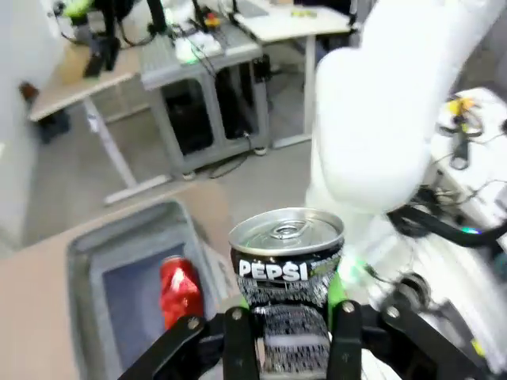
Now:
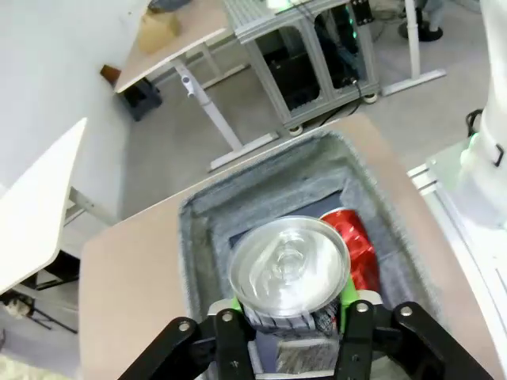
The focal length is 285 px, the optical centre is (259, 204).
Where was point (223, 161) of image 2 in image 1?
[118, 198]
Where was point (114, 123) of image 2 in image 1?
[23, 144]
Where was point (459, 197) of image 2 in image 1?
hidden
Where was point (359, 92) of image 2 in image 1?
[249, 144]
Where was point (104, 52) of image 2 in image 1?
[25, 68]
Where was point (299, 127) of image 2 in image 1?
[192, 172]
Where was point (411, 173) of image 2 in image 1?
hidden
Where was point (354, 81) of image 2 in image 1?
[246, 134]
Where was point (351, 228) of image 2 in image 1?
[181, 274]
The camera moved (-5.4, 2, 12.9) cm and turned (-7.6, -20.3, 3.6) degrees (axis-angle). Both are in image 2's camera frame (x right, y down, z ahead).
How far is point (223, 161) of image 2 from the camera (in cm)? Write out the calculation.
In image 1: (118, 198)
Lens distortion: too large to triangulate
Depth ≈ 175.3 cm
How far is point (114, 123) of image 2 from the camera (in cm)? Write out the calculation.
In image 1: (23, 144)
Lens distortion: too large to triangulate
Depth ≈ 236.2 cm
